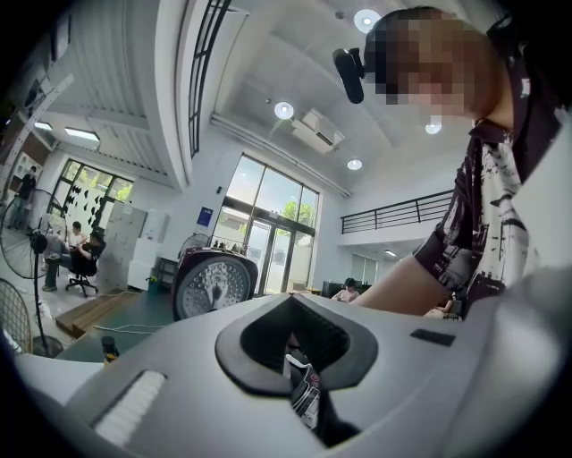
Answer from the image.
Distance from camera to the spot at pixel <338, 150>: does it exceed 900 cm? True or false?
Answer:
False.
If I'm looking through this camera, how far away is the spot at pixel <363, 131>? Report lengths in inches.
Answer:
Approximately 155.8 in.
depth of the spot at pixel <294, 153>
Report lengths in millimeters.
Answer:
Approximately 4700 mm.
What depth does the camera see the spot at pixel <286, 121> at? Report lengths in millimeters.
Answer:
It's about 3840 mm away.
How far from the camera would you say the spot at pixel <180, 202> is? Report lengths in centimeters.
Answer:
Approximately 282.9 cm.
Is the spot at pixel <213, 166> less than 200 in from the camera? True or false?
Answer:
True.
